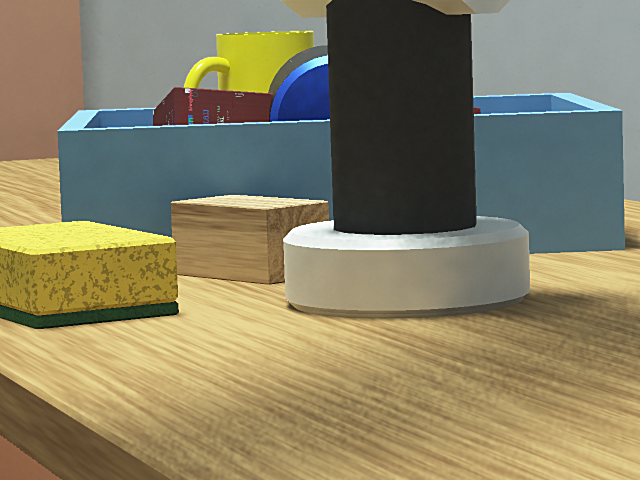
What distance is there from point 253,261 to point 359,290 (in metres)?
0.148

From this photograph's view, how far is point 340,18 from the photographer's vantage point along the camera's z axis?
3.615 feet

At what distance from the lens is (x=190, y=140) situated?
4.245 ft

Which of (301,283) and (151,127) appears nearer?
(301,283)

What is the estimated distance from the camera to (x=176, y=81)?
202.22 inches

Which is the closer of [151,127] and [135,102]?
[151,127]

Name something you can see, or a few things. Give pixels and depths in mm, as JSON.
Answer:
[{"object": "sponge", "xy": [85, 274], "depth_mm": 1093}]

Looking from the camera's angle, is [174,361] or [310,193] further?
[310,193]

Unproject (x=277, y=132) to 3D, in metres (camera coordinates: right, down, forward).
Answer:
(-0.023, -0.057, 1.295)

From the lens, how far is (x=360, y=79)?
109.7 centimetres

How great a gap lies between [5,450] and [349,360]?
3758mm

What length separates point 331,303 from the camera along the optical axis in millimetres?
1090

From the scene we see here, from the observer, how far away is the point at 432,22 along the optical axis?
1091 mm

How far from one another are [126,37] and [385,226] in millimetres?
4150

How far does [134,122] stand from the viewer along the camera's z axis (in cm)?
147.9

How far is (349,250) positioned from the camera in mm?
1082

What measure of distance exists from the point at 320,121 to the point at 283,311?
20.3 centimetres

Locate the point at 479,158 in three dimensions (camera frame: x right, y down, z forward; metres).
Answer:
(0.085, -0.043, 1.301)
